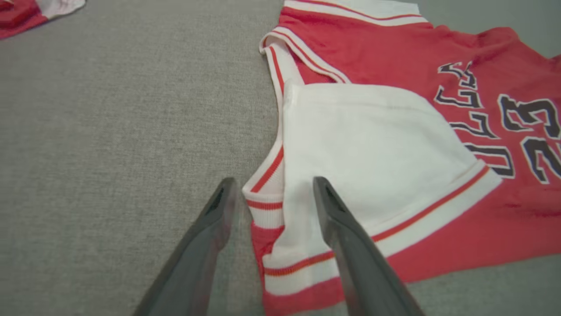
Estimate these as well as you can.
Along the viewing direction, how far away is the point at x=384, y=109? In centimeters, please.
approximately 14.3 cm
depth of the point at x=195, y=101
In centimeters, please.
approximately 14.6 cm
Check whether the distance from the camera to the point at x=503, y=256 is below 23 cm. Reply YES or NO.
YES
